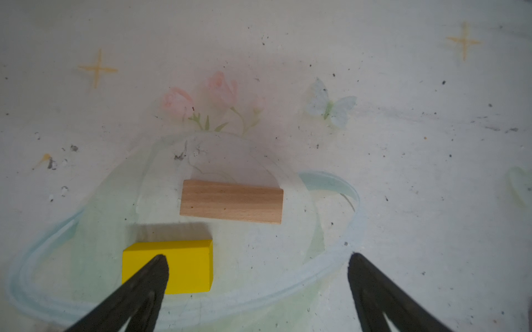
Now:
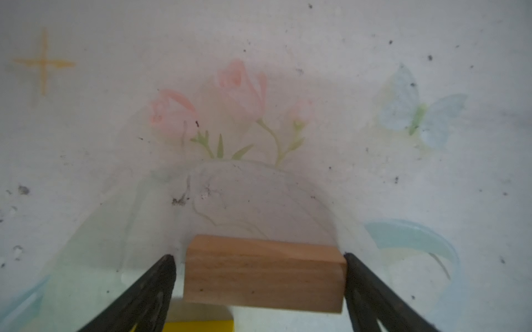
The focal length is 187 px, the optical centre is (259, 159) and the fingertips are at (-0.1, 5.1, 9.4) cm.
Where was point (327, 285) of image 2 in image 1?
[271, 204]
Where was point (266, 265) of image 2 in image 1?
[233, 191]
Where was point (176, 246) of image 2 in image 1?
[175, 187]
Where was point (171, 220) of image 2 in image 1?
[173, 169]
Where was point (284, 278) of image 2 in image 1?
[244, 200]
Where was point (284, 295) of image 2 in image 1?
[244, 211]
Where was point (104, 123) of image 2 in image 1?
[133, 106]
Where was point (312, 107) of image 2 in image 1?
[265, 101]
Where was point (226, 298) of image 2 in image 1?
[208, 213]
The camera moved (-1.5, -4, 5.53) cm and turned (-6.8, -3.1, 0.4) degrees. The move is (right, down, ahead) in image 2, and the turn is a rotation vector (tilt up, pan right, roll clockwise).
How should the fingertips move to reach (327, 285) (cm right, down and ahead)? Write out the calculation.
Same point in image 1: (271, 204)
Lens distortion: small
Corrected for the turn = (271, 204) rotated by (6.8, 3.1, -0.4) degrees = (281, 181)
Shift in y = 181 - 285 = -104 px
Pixels from centre = 181 - 159 = 22 px
Depth = (focal length · move down - pixels from centre · move ahead) / shift = (187 · (-4) - 22 · 5.53) / (-104) = (-748 - 121.66) / (-104) = -869.66 / (-104) = 8.4 cm
Right of the camera ≈ 3.1 cm
Down from the camera ≈ 5.3 cm
Offset = (right, down, depth) - fingertips = (3.1, 5.3, 8.4) - (-0.1, 5.1, 9.4) = (3.2, 0.2, -1.0) cm
Would the fingertips close on that exact spot? maybe
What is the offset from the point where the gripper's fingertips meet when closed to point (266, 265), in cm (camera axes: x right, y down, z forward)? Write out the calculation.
Same point in image 1: (233, 191)
Lens distortion: small
Corrected for the turn = (233, 191) rotated by (6.8, 3.1, -0.4) degrees = (244, 169)
Shift in y = 169 - 265 = -96 px
Pixels from centre = 169 - 159 = 10 px
Depth = (focal length · move down - pixels from centre · move ahead) / shift = (187 · (-4) - 10 · 5.53) / (-96) = (-748 - 55.3) / (-96) = -803.3 / (-96) = 8.4 cm
Right of the camera ≈ 0.3 cm
Down from the camera ≈ 4.4 cm
Offset = (right, down, depth) - fingertips = (0.3, 4.4, 8.4) - (-0.1, 5.1, 9.4) = (0.4, -0.7, -1.0) cm
Would the fingertips close on that exact spot? maybe
